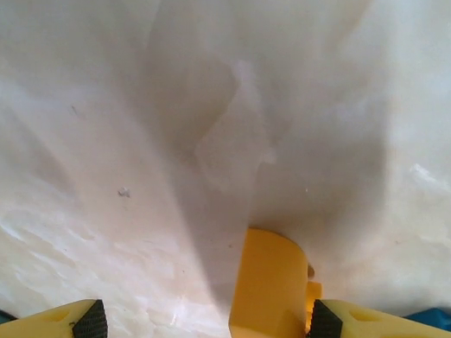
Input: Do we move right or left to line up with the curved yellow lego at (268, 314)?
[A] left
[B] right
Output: B
